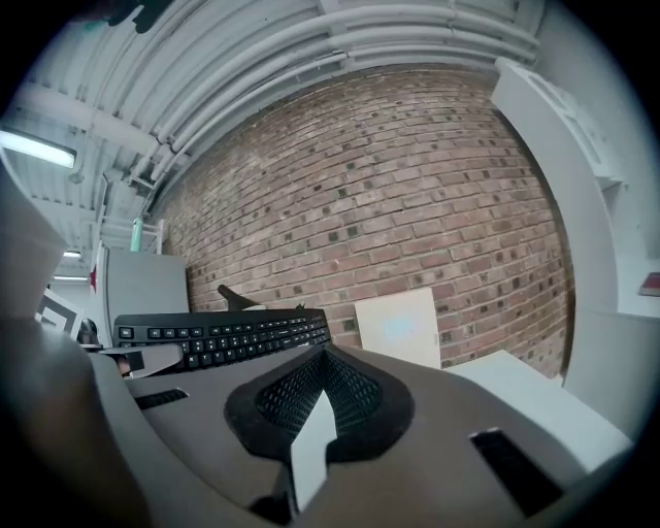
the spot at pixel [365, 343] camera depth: 46 cm
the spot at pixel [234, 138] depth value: 86 cm
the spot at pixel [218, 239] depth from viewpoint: 79 cm
